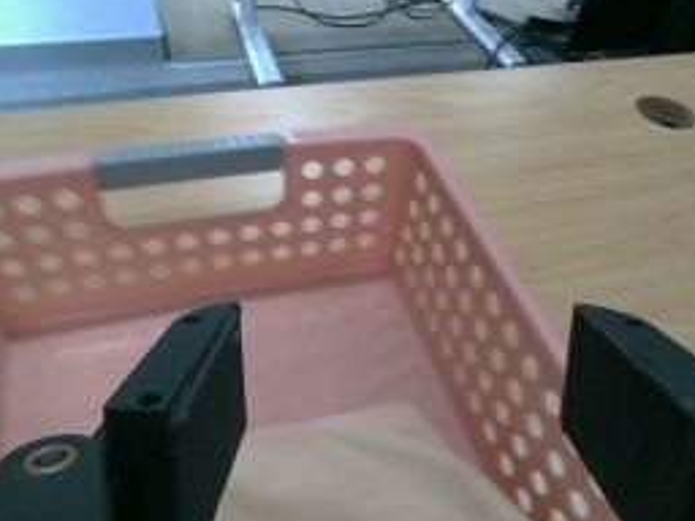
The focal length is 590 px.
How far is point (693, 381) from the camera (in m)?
0.075
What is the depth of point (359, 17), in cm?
189.0
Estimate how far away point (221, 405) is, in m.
0.087
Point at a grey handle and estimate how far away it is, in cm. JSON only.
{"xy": [191, 161], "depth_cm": 24.4}
